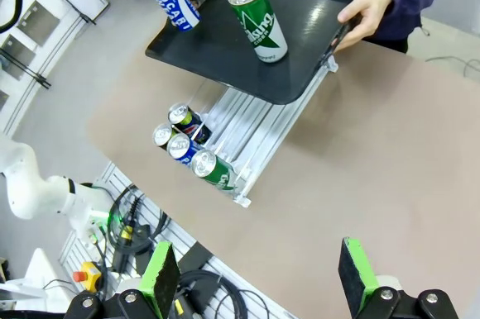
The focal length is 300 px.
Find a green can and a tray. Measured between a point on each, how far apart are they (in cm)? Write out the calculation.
Green can: at (249, 2), depth: about 39.0 cm
Tray: at (216, 49), depth: about 57.1 cm
Gap across the image: about 7.6 cm
Depth gap = 57.1 - 39.0 = 18.1 cm
Total distance = sqrt(gap across the image^2 + depth gap^2) = sqrt(7.6^2 + 18.1^2) = 19.6 cm
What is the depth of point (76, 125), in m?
2.493
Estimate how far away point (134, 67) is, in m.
0.961
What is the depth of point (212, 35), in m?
0.596
